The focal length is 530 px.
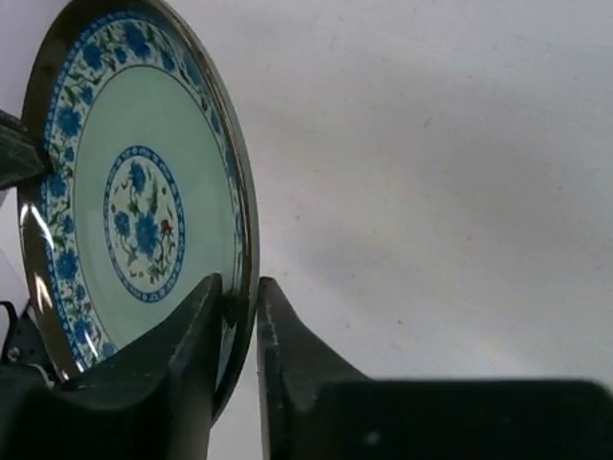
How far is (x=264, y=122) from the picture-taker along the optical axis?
45.4 centimetres

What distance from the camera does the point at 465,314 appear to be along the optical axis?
32.7 centimetres

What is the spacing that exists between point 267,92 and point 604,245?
286mm

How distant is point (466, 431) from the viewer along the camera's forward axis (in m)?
0.03

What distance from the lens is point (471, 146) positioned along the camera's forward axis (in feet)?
1.15

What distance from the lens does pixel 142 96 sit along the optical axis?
17.0cm

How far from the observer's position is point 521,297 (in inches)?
12.35

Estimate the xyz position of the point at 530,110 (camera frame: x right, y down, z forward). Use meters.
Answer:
(0.138, -0.074, 0.337)

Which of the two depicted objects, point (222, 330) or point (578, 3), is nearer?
point (222, 330)

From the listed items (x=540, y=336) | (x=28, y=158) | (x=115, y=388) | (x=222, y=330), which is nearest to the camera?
(x=115, y=388)

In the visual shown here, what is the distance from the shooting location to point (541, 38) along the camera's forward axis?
345mm

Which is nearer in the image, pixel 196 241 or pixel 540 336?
pixel 196 241

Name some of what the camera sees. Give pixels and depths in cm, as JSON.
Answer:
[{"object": "plate", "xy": [134, 198], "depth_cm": 18.4}]

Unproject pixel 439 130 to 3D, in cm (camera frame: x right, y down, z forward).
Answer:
(9.0, -6.8, 36.6)

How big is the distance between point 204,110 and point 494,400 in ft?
0.43

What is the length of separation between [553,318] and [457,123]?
13.9 cm

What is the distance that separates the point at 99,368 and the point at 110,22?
12.9cm

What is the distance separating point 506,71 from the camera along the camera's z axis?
1.153ft
